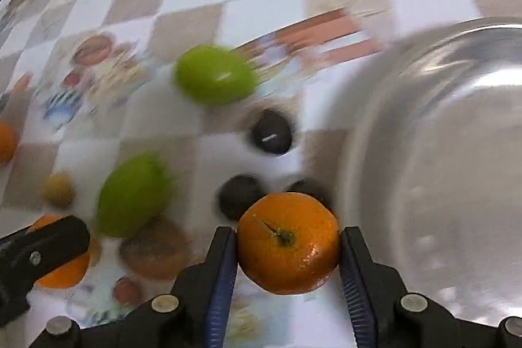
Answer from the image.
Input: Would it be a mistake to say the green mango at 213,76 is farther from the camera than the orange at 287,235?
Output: No
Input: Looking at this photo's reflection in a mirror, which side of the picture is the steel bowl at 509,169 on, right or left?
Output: Left
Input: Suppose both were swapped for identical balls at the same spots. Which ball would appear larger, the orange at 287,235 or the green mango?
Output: The orange
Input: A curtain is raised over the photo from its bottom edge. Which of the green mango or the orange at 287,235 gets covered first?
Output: The orange
